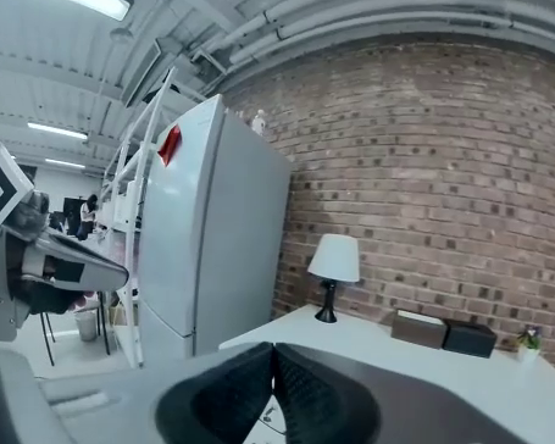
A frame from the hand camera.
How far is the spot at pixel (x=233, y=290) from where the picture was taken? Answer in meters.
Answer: 0.721 meters
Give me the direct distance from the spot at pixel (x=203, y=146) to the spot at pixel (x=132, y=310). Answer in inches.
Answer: 37.3 inches
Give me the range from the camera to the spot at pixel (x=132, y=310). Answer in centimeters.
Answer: 79.0 centimeters
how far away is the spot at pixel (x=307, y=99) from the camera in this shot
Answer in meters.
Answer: 1.179 meters
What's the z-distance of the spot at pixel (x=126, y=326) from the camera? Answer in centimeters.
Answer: 109.0 centimeters
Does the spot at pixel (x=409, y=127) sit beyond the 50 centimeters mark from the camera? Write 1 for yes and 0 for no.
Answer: 1
